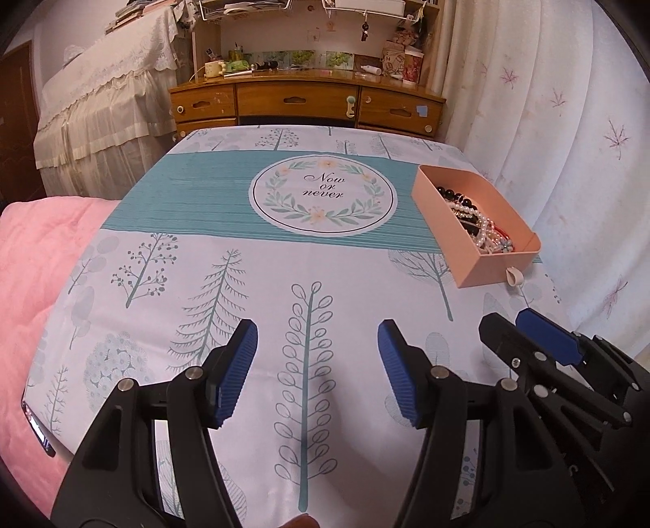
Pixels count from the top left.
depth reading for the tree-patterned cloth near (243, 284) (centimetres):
22.7
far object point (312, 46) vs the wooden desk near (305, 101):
point (312, 46)
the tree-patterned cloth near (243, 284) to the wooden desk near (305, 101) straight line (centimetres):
90.4
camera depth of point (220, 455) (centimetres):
12.4
